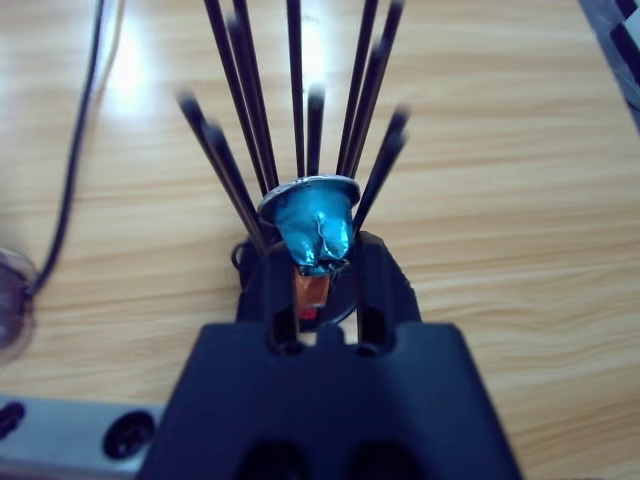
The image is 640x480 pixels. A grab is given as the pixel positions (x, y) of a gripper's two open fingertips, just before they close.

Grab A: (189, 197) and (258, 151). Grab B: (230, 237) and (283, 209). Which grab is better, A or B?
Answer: A

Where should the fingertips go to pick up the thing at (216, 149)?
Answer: [[191, 184], [257, 153]]

